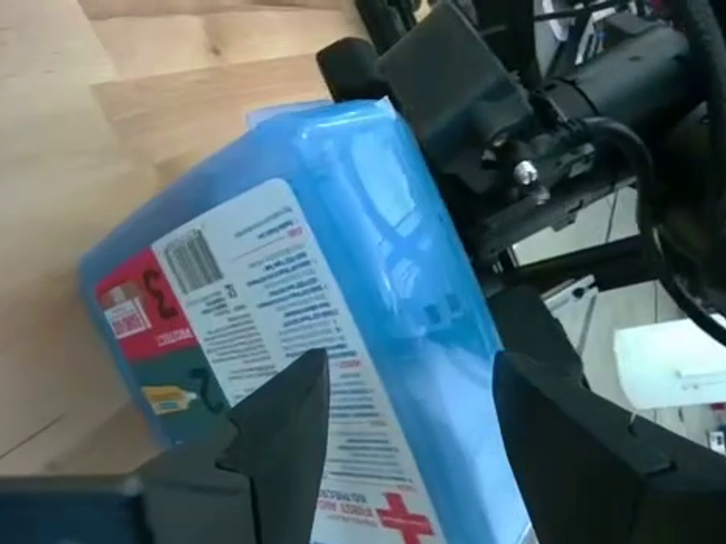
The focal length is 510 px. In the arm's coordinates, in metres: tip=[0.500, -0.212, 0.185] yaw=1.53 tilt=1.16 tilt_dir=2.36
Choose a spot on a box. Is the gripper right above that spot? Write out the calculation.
Box: pixel (331, 311)
Spot straight below the gripper: (1, 430)
Offset right in the image ≈ 0.001 m
Offset up in the image ≈ 0.019 m
Image right, in the arm's axes = (cos(yaw), sin(yaw)) = (cos(1.53), sin(1.53)) = (0.041, 0.999)
Image up, in the arm's axes = (-sin(yaw), cos(yaw)) = (-0.999, 0.041)
Move = offset right × image right + offset up × image up = 0.001 × (0.041, 0.999) + 0.019 × (-0.999, 0.041) = (-0.019, 0.002) m
Target = tip + move = (0.500, -0.212) + (-0.019, 0.002) = (0.481, -0.210) m
Length of the move = √((-0.019)² + 0.002²) = 0.019 m
Lined up (within 0.02 m)? 0.019 < 0.02, so yes
